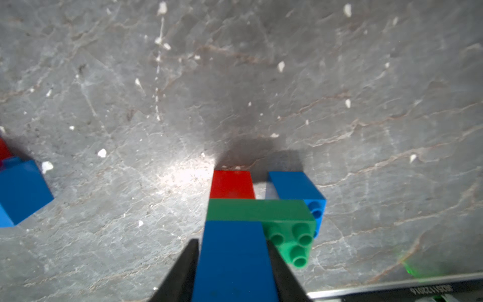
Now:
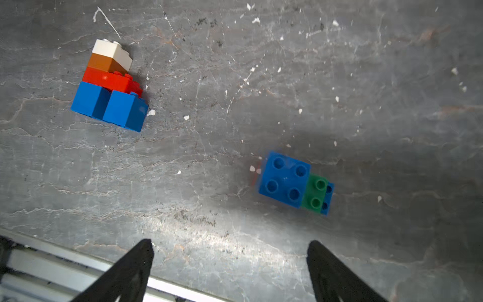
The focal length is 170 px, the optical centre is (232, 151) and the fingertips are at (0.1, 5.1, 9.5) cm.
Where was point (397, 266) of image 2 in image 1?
[424, 220]
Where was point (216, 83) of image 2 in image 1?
[111, 71]
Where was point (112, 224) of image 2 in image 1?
[105, 289]
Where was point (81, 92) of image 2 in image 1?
out of view
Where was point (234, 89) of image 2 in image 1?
[149, 72]
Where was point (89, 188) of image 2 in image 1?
[53, 273]
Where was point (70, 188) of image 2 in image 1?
[33, 280]
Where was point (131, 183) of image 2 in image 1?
[94, 253]
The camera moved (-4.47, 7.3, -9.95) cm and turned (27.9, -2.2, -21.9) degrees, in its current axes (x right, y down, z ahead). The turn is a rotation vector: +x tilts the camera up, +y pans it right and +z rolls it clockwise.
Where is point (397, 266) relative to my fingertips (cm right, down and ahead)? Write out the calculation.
In image 1: (424, 220)
Lens distortion: small
With the camera's turn undone = (424, 220) rotated by (-27.9, 2.2, 21.9) degrees = (489, 512)
Parallax in y = 512 - 266 = 246 px
Pixels from centre = 512 - 151 = 361 px
Depth = (focal length * move down - pixels from centre * move ahead) / parallax = (170 * 7.3 - 361 * (-9.95)) / 246 = (1241 - (-3591.95)) / 246 = 4832.95 / 246 = 19.6 cm
Right of the camera ~ 19.1 cm
Down from the camera ~ 12.5 cm
Offset = (right, down, depth) - fingertips = (19.1, 12.5, 19.6) - (0.1, 5.1, 9.5) = (19.0, 7.4, 10.1) cm
Between the fingers? no
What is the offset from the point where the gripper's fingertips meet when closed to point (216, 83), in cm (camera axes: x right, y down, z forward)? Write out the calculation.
In image 1: (111, 71)
Lens distortion: small
With the camera's turn undone = (111, 71) rotated by (-27.9, 2.2, 21.9) degrees = (154, 127)
Parallax in x = 154 - 216 = -62 px
Pixels from centre = 154 - 232 = -78 px
Depth = (focal length * move right - pixels from centre * move ahead) / parallax = (170 * (-4.47) - (-78) * (-9.95)) / (-62) = (-759.9 - 776.1) / (-62) = -1536 / (-62) = 24.8 cm
Right of the camera ~ -2.3 cm
Down from the camera ~ -9.3 cm
Offset = (right, down, depth) - fingertips = (-2.3, -9.3, 24.8) - (0.1, 5.1, 9.5) = (-2.4, -14.4, 15.3) cm
Between the fingers? no
